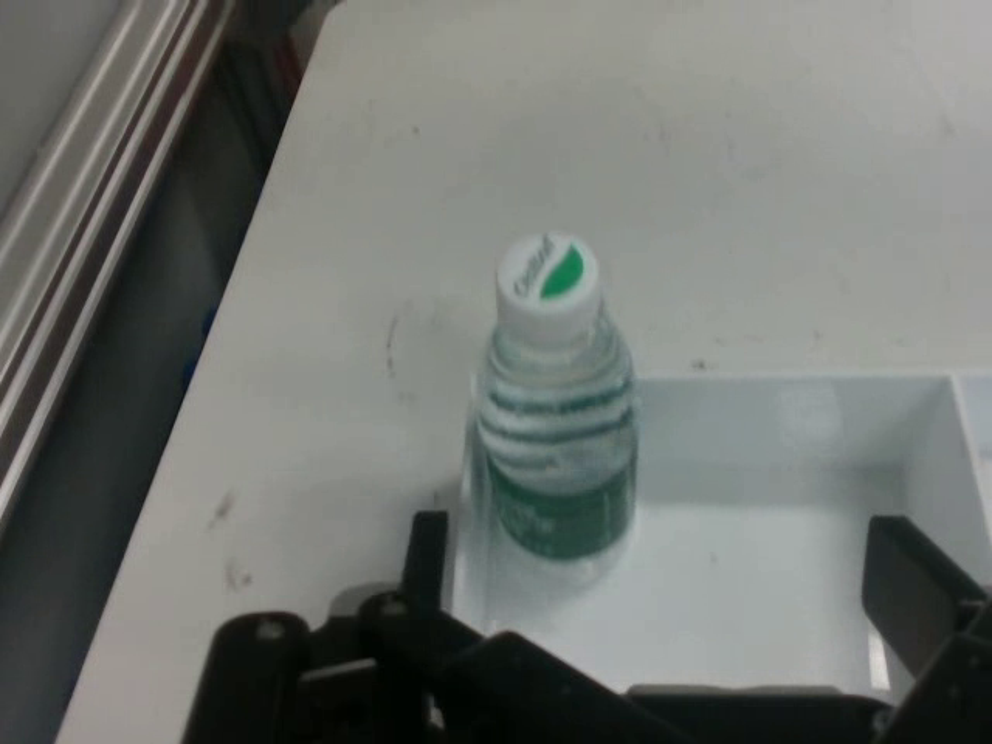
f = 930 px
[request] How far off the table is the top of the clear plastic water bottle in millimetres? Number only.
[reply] 189
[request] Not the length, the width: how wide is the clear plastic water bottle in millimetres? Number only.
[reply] 55
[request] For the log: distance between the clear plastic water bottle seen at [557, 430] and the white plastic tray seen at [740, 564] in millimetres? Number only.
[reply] 147
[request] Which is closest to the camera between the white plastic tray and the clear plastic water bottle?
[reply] clear plastic water bottle
